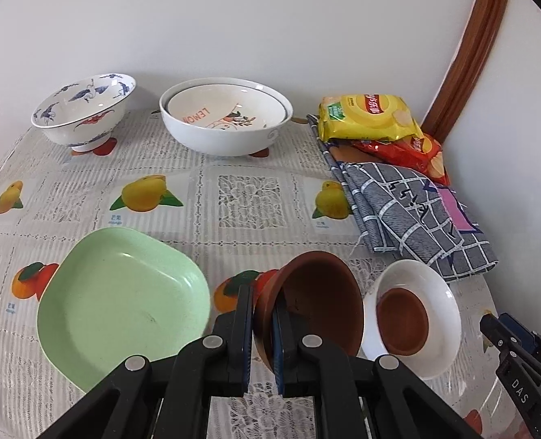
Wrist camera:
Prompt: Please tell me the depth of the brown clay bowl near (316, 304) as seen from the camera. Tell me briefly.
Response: The estimated depth of the brown clay bowl near (316, 304) from the camera is 137 millimetres.

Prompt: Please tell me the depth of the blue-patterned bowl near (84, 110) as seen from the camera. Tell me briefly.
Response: The estimated depth of the blue-patterned bowl near (84, 110) from the camera is 324 millimetres.

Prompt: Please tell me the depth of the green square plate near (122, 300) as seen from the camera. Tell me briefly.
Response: The estimated depth of the green square plate near (122, 300) from the camera is 184 millimetres.

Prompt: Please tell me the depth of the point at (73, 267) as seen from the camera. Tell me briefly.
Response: The estimated depth of the point at (73, 267) from the camera is 171 millimetres.

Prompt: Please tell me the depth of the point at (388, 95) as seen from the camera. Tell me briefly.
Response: The estimated depth of the point at (388, 95) from the camera is 378 millimetres.

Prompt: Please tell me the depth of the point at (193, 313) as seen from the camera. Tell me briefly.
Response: The estimated depth of the point at (193, 313) from the camera is 188 millimetres.

